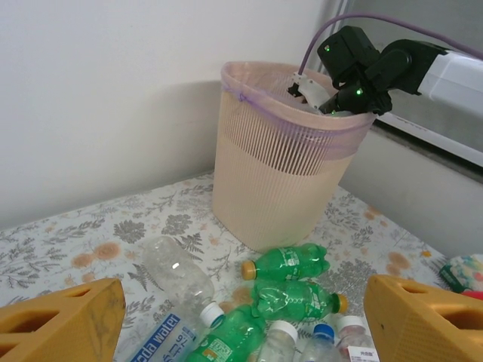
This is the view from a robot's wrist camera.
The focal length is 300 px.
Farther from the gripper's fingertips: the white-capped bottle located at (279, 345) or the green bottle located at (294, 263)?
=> the green bottle
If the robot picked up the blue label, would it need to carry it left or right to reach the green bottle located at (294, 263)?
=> right
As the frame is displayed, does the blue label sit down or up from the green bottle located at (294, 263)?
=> down
